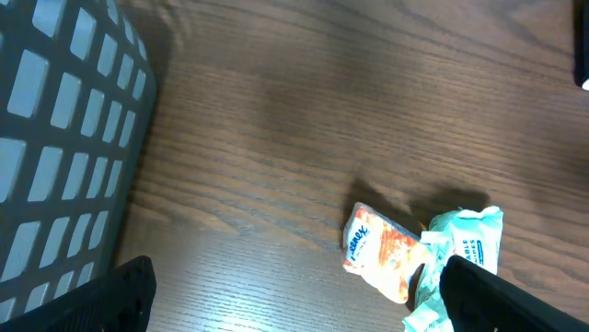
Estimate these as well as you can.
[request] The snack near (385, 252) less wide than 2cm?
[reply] no
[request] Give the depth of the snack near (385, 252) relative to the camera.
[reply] 8.5in
